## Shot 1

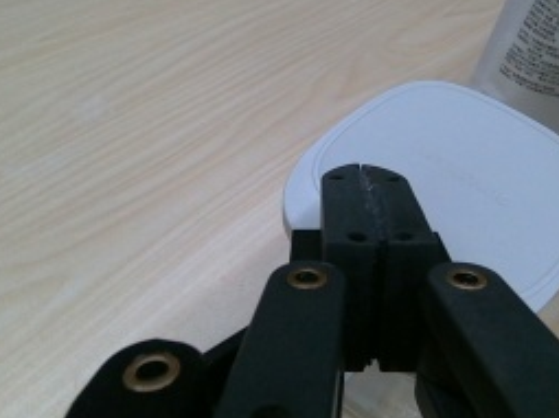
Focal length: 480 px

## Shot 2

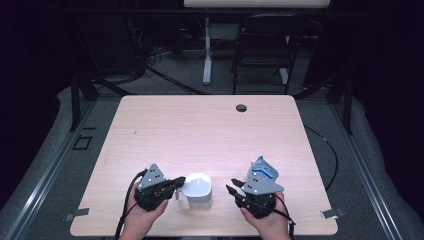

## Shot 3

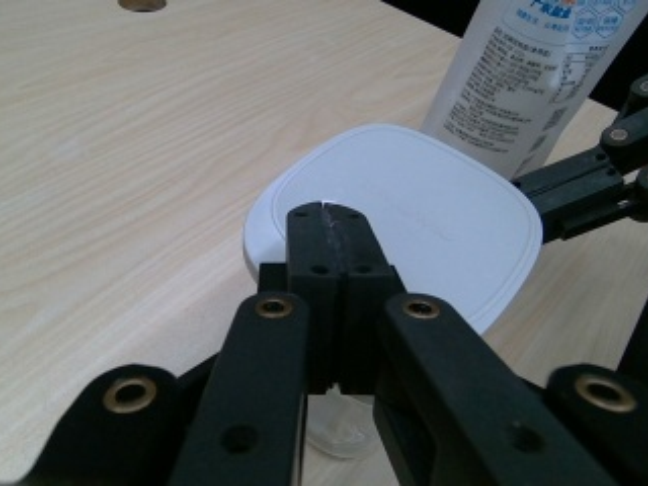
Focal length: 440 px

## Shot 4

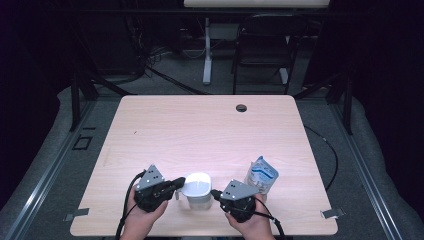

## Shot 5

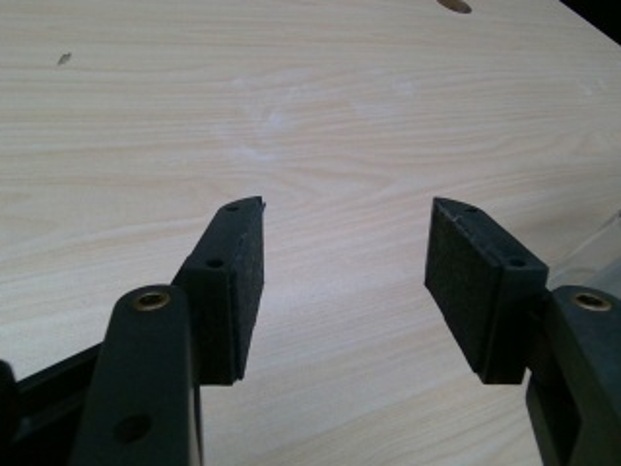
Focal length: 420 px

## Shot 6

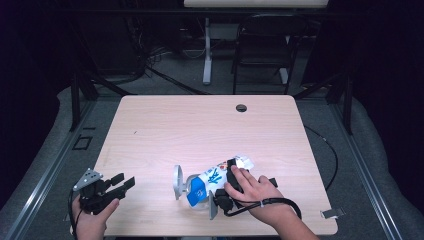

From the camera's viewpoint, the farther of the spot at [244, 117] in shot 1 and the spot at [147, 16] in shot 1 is the spot at [147, 16] in shot 1.
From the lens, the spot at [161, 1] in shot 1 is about 40.3 centimetres away.
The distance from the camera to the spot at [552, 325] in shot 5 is 7.2 centimetres.
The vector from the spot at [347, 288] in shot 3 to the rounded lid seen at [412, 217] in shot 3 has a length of 4.7 centimetres.
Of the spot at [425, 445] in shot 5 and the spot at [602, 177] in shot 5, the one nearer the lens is the spot at [425, 445] in shot 5.
